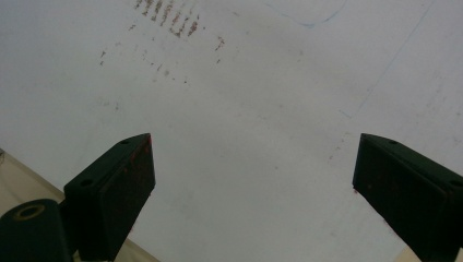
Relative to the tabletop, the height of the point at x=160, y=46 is 0.0 cm.
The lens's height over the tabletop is 24.0 cm.
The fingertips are 12.8 cm off the tabletop.
